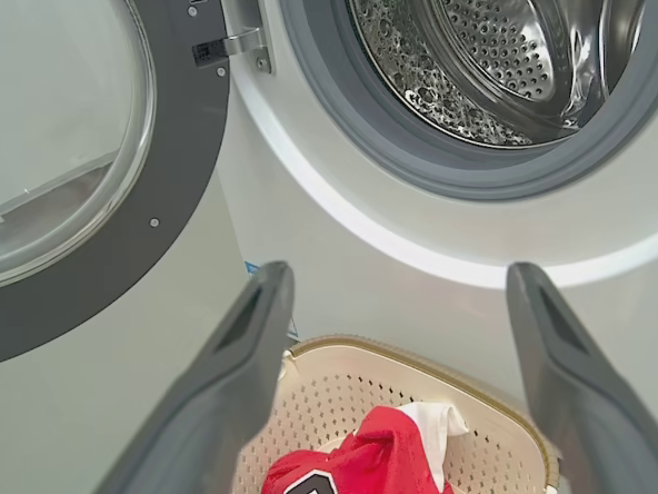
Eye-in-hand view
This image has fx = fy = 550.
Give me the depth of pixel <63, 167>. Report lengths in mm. Maybe 415 millimetres.
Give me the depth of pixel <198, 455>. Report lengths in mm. Maybe 70 millimetres.
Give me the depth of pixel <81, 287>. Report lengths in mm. Maybe 459 millimetres.
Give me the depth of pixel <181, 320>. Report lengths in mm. Maybe 859 millimetres.
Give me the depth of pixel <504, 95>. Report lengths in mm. Maybe 770 millimetres.
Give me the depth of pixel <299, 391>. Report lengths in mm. Maybe 567 millimetres.
